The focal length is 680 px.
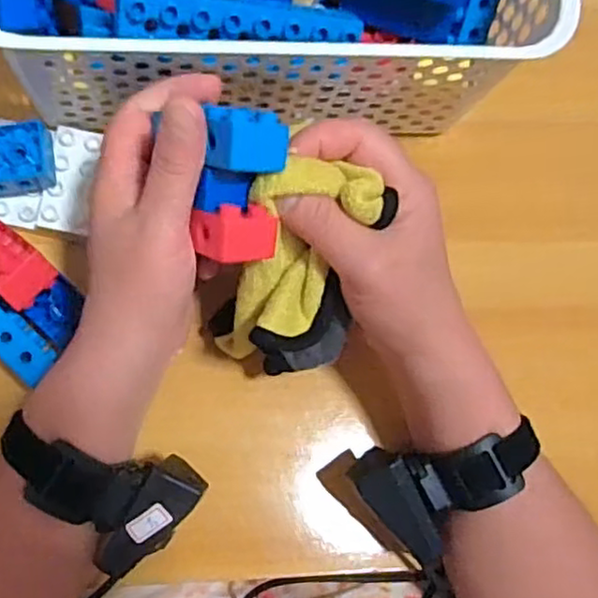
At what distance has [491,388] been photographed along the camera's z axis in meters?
0.369

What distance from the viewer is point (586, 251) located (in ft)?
1.606

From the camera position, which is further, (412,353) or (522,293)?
(522,293)

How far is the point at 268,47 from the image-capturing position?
1.228 ft

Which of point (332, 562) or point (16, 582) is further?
point (332, 562)

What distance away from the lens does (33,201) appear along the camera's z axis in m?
0.418

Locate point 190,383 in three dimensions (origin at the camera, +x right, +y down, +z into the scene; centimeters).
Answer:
(-11.4, 9.1, 70.1)

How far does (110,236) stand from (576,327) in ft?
1.055

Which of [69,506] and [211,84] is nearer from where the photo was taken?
[69,506]

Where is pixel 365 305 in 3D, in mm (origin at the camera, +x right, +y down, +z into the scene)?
(32, 5, 344)

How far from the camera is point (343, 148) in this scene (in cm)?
33.9

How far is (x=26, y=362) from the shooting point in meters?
0.375

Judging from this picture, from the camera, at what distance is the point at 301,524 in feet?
2.212

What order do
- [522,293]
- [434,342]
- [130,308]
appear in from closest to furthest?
[130,308] → [434,342] → [522,293]

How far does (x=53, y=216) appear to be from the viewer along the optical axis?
412mm

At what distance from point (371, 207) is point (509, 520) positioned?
186 millimetres

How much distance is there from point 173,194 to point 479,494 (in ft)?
0.723

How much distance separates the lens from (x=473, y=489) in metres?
0.362

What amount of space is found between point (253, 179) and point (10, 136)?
6.52 inches

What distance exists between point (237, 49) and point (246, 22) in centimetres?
1.4

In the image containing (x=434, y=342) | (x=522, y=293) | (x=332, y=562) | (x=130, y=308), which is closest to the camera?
(x=130, y=308)

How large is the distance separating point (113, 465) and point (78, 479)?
20 mm

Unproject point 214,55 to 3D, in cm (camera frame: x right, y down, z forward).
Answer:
(-4.5, -12.0, 37.0)
